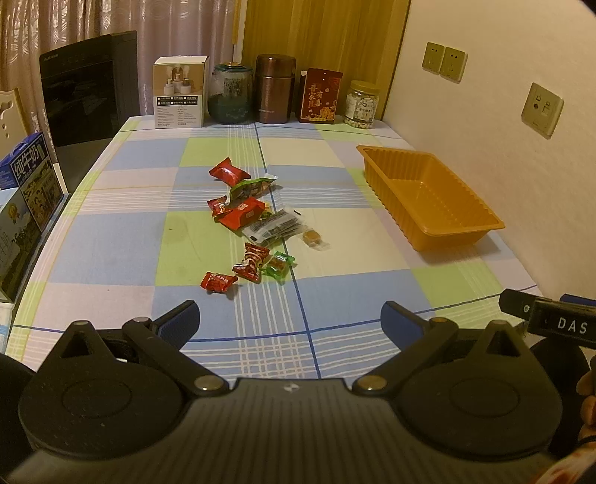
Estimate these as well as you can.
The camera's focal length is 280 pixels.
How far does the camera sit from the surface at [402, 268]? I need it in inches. approx. 15.1 inches
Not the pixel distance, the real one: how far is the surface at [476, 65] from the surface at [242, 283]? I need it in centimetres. approx. 69.6 centimetres
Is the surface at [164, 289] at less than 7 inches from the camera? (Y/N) N
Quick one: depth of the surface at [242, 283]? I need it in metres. approx. 0.336 metres
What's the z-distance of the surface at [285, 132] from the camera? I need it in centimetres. approx. 70.3 centimetres
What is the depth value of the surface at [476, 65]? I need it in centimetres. approx. 45.8 centimetres
